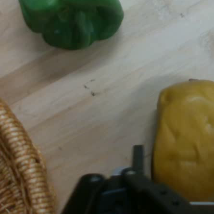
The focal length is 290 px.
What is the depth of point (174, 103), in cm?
18.3
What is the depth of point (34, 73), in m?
0.235
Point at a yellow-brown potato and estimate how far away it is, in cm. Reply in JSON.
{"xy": [195, 139], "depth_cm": 17.4}
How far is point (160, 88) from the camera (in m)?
0.229
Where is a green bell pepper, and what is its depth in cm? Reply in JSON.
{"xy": [69, 16], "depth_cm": 18.7}
